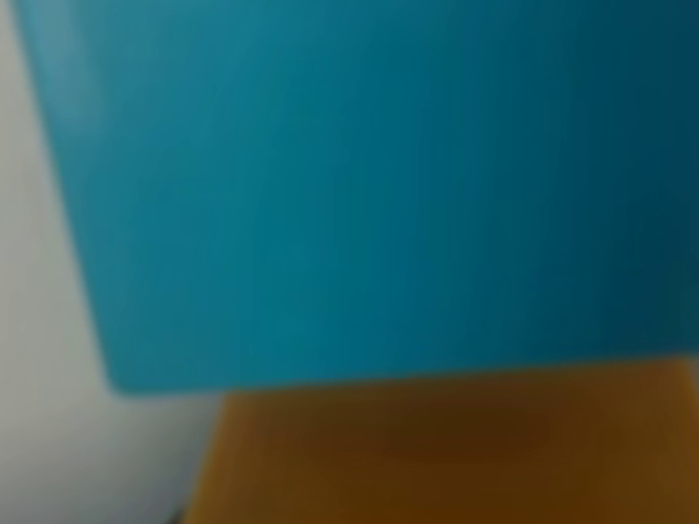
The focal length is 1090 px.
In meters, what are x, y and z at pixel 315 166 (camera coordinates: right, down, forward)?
(-0.002, -0.006, 0.067)

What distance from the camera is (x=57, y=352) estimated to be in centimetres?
12.4

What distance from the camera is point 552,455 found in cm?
9.0

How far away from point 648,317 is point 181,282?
3.0 cm

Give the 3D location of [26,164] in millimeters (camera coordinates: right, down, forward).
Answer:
(-33, -10, 115)

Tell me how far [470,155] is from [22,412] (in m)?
0.08

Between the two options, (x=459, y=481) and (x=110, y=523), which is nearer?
(x=459, y=481)

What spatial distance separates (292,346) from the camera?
0.234 feet

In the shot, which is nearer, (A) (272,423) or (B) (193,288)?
(B) (193,288)

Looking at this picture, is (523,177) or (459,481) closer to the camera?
(523,177)

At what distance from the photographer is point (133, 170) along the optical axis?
0.07 meters

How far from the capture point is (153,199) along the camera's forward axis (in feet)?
0.22

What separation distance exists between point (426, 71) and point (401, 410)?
0.133 ft

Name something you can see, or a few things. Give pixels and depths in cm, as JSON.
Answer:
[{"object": "blue cube", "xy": [375, 90], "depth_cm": 6.5}]

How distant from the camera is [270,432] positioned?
0.10 metres

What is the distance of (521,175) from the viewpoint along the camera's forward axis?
0.07 meters

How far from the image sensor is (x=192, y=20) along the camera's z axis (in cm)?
6.3
